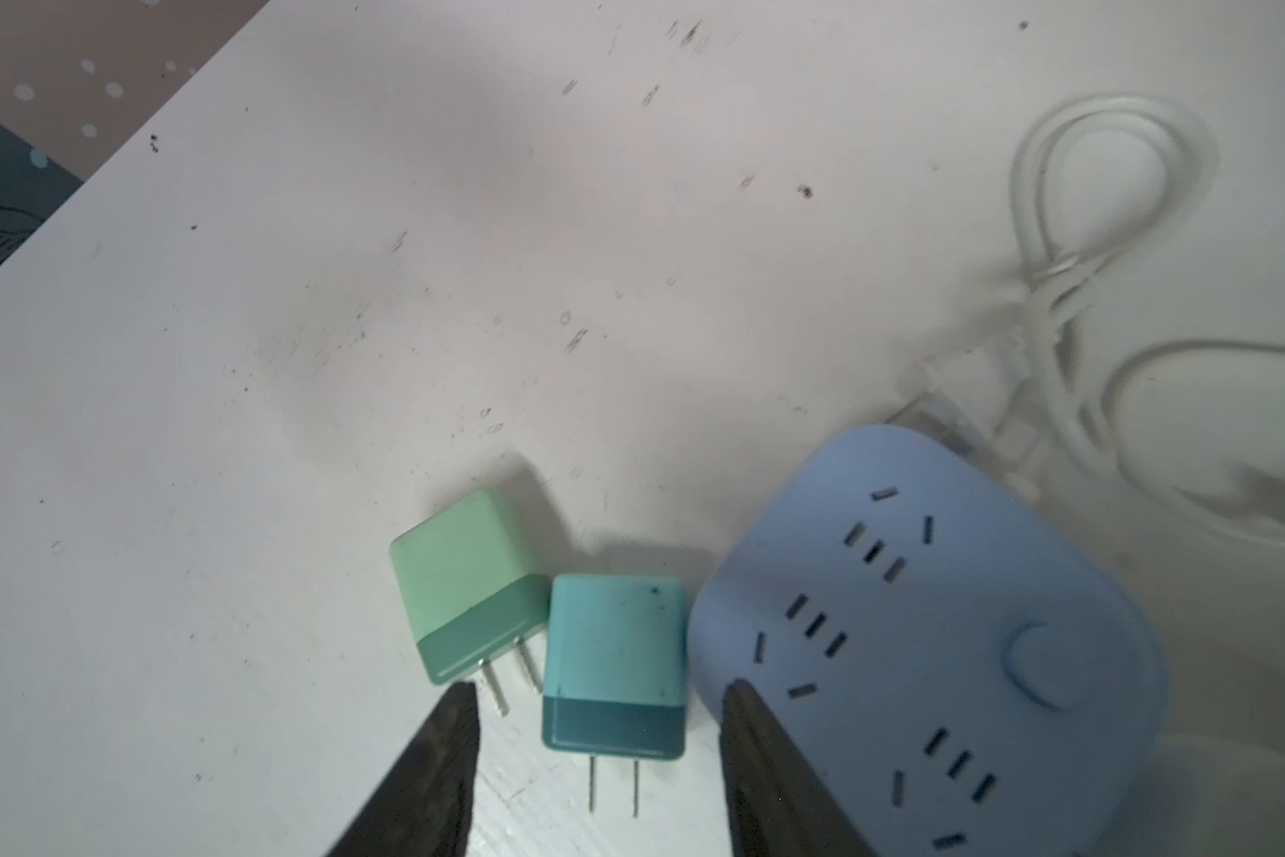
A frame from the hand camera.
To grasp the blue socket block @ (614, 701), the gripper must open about 4.0 cm.
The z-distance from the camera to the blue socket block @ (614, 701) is 14.5 cm.
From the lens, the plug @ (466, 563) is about 16.2 cm away.
